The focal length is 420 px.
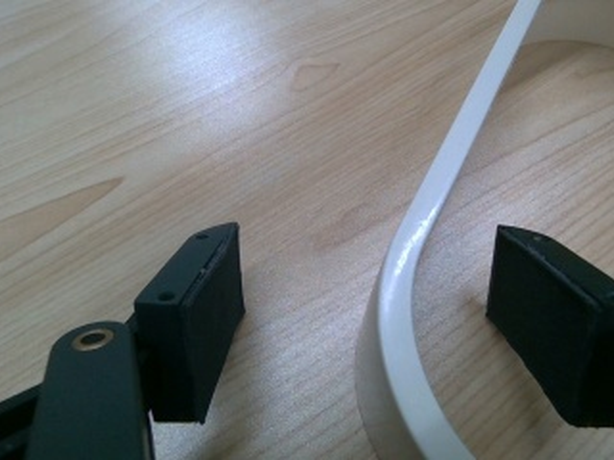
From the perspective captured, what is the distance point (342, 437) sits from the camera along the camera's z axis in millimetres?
91

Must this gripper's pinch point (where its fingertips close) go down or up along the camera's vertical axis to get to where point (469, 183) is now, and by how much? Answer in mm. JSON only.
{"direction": "up", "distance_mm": 22}

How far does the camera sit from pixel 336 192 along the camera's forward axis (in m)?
0.124

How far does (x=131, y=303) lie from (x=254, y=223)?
3.8 cm

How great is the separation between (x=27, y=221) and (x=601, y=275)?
0.467 feet

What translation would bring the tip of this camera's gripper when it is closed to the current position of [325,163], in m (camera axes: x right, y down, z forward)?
(-0.010, -0.028, 0.017)

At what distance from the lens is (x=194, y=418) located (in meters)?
0.068

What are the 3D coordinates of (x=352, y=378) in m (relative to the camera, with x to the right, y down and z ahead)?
(0.011, 0.035, 0.098)

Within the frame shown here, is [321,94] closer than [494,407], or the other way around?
[494,407]

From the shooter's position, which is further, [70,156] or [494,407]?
[70,156]

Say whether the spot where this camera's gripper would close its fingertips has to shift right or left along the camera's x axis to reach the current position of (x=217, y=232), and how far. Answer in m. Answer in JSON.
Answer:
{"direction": "left", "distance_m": 0.035}

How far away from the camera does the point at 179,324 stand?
0.211 feet

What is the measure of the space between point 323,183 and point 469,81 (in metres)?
0.069

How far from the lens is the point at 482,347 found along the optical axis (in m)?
0.099

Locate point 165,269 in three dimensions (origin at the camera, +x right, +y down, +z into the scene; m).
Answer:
(-0.025, 0.007, 0.074)

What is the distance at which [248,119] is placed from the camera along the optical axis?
0.140 meters

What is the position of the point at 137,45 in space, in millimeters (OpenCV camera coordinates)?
(-65, -71, 162)

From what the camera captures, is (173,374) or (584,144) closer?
(173,374)

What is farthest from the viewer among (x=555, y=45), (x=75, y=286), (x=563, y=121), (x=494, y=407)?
(x=555, y=45)

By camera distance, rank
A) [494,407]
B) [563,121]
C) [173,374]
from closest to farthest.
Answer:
[173,374], [494,407], [563,121]

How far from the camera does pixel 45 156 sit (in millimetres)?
136

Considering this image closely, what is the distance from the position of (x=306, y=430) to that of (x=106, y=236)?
0.248ft

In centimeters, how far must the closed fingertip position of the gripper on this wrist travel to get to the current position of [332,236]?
1.1

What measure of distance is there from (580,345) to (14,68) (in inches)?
7.68

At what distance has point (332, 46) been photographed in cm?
15.8

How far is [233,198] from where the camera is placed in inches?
4.91

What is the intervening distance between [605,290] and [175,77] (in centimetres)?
14.5
